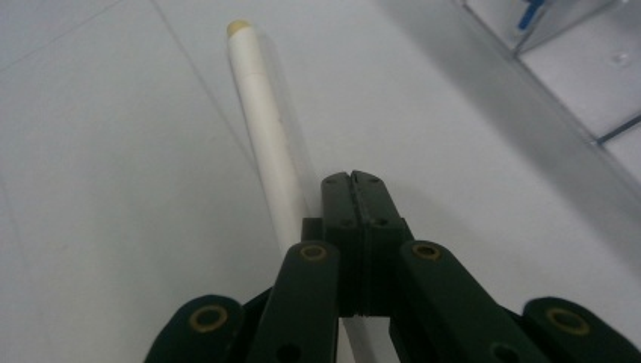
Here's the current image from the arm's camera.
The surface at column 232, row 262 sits 113 millimeters from the camera.
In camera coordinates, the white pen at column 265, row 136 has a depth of 121 millimeters.
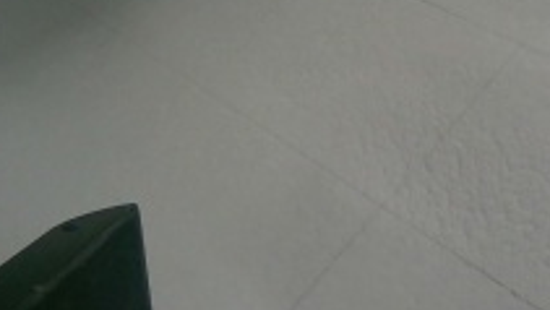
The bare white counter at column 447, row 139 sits 209 millimeters from the camera.
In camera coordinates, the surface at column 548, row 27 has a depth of 225 millimeters.
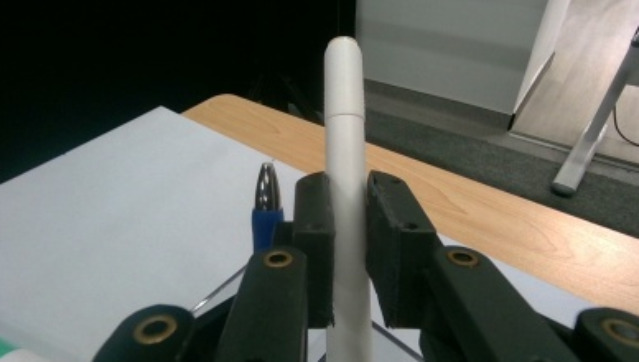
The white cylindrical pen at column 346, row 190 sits 93 millimeters from the camera.
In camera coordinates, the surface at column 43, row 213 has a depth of 312 millimeters.
